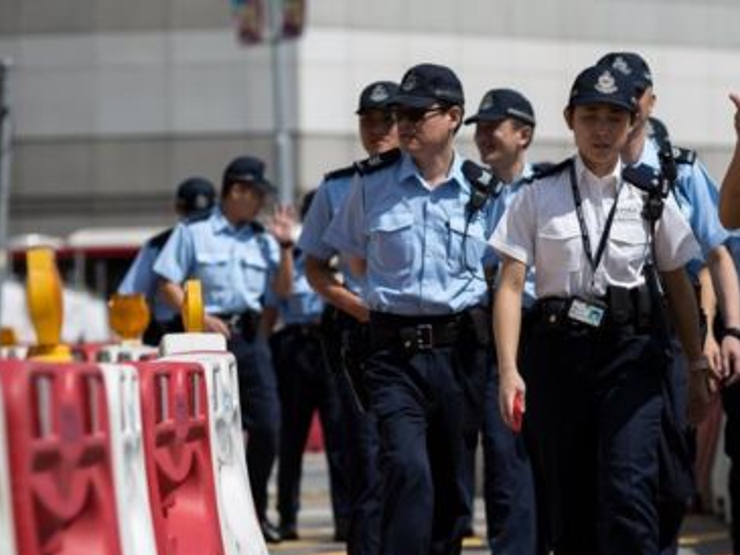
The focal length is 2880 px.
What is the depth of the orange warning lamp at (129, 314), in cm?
1447.7
